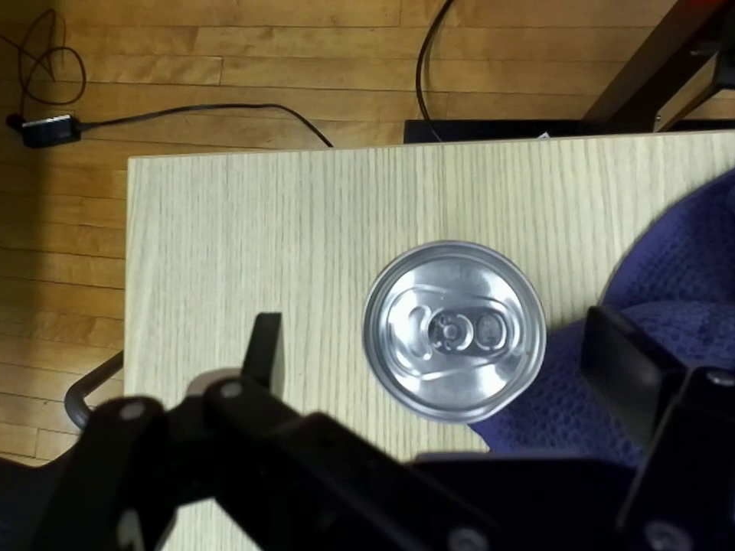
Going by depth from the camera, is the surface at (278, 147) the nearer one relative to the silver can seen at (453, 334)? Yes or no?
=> No.
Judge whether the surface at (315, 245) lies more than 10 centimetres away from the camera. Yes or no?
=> Yes.
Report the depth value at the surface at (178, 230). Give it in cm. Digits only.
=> 28.7
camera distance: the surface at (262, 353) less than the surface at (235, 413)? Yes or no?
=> No.
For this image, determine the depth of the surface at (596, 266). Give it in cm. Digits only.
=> 27.5
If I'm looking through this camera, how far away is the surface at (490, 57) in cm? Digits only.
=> 95.4
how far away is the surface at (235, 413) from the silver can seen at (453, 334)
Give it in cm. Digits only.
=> 9.6
